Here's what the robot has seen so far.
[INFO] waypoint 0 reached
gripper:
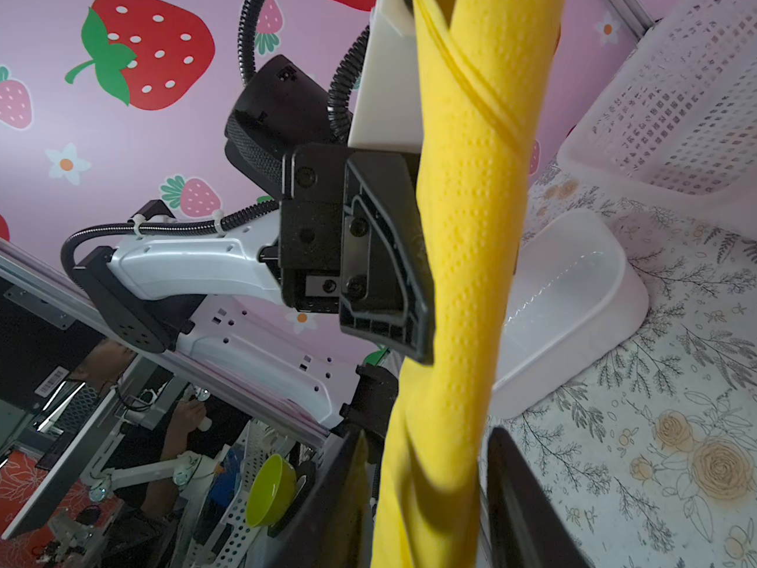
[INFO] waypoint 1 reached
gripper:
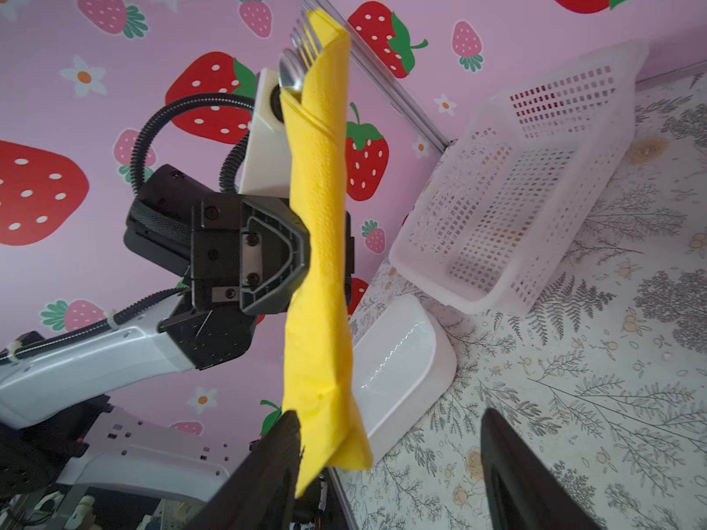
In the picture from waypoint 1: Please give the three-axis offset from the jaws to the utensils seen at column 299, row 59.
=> 0.038 m left; 0.102 m up; 0.091 m forward
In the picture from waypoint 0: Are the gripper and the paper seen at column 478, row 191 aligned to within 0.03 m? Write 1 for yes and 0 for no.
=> 0
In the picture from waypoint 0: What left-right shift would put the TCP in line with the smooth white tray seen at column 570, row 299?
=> 0.183 m right
